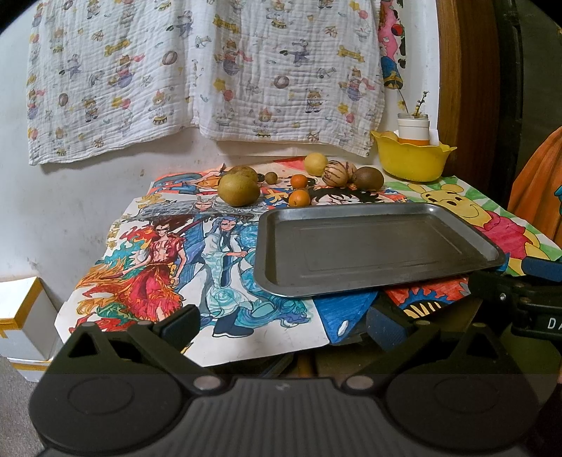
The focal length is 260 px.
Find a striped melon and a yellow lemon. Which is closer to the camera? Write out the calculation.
Striped melon: at (335, 173), depth ≈ 49.3 cm
Yellow lemon: at (315, 163), depth ≈ 56.0 cm
Comparison: 49.3 < 56.0
Closer to the camera: striped melon
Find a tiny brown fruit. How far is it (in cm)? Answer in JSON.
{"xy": [270, 178], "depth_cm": 52.6}
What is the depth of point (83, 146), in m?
0.475
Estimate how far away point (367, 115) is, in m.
0.578
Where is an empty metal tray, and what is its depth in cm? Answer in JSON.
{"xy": [369, 250], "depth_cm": 30.7}
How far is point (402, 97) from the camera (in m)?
0.600
